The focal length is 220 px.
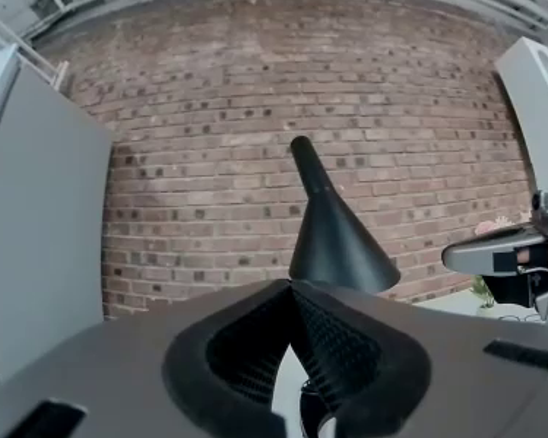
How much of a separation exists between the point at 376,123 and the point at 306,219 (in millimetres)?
765

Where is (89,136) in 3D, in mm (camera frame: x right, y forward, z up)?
(-699, 652, 272)

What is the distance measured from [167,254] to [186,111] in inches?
23.87

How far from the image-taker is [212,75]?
85.1cm

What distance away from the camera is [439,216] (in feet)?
2.629

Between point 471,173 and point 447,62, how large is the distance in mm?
670

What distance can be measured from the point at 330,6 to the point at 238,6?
0.540 m

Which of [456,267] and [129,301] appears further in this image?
[129,301]

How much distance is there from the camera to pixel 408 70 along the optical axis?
826mm

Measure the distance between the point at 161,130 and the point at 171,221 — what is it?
0.398 m

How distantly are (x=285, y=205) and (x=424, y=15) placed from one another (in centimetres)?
152.7

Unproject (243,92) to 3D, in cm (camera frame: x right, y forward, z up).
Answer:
(-14.0, 84.4, 54.2)

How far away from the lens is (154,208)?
0.841m

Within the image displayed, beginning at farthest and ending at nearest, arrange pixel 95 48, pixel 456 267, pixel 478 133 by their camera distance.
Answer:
pixel 95 48, pixel 478 133, pixel 456 267

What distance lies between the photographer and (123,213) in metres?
0.845

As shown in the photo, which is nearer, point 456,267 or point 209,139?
point 456,267

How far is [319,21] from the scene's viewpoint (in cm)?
85.0

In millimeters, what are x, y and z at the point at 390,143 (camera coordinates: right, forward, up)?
(497, 818, 303)

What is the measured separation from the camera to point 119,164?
852mm

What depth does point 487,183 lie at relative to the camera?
0.795 meters

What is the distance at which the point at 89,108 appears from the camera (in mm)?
868

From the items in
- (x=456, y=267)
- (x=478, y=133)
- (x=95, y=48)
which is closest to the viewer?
(x=456, y=267)

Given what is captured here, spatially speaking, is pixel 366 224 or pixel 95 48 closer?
pixel 366 224
